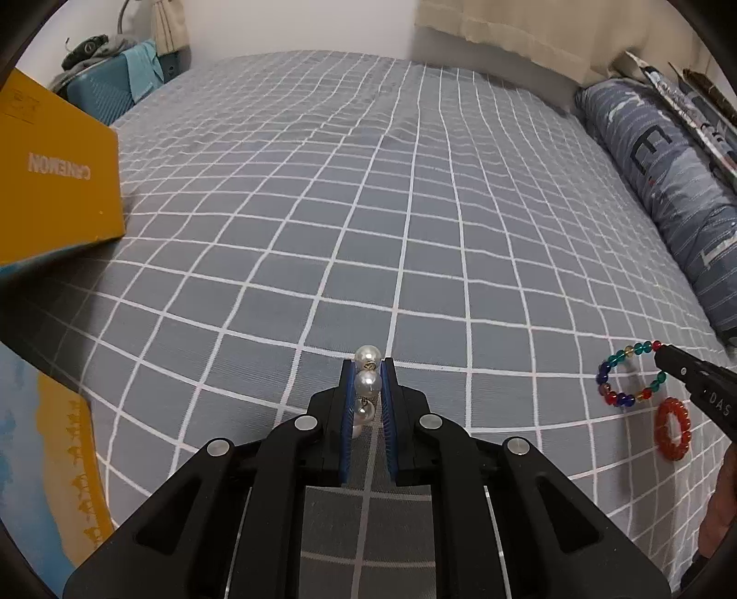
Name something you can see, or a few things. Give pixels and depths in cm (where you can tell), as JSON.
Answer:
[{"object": "checked bed", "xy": [323, 194], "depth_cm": 25.6}, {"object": "red ring-shaped bracelet", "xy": [674, 429]}, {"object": "yellow box", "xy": [55, 171]}, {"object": "pearl strand", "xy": [367, 383]}]

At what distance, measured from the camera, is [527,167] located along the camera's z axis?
0.385 meters

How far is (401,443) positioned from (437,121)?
541mm

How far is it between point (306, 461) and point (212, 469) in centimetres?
2.4

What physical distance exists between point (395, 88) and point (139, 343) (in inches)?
27.52

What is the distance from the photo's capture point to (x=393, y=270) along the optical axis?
0.664 ft

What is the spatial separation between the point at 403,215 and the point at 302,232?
92 millimetres

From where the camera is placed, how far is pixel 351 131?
36.6 centimetres

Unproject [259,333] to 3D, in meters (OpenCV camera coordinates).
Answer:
(-0.064, 0.019, 0.160)

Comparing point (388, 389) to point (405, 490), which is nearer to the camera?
point (388, 389)

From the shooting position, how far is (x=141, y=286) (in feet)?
0.549

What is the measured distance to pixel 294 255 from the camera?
0.663 feet

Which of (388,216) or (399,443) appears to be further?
(388,216)

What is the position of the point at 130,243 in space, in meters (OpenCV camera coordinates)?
(-0.225, -0.056, 0.196)

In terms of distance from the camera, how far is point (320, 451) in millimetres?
66

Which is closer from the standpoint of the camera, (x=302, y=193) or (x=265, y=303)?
(x=265, y=303)

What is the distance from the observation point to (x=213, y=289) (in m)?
0.176

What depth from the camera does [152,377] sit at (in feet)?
0.429
